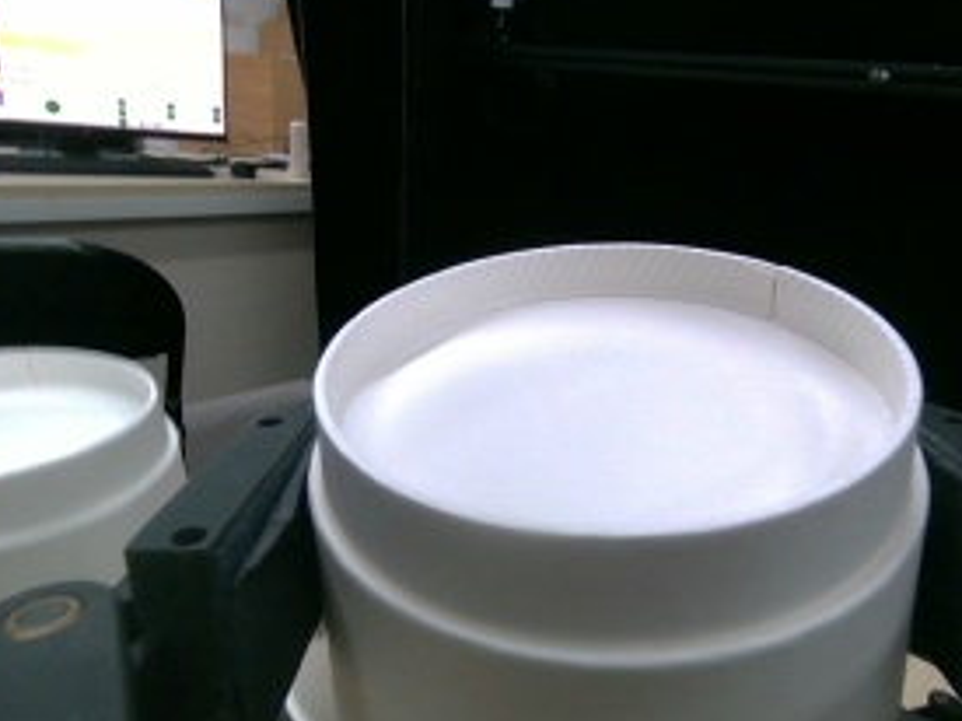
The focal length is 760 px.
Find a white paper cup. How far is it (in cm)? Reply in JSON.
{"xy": [617, 470], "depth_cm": 7.8}
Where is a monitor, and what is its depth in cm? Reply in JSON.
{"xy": [61, 61], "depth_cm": 158.9}
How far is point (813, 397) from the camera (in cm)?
8.7
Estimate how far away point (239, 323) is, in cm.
175.9
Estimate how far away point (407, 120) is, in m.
1.422
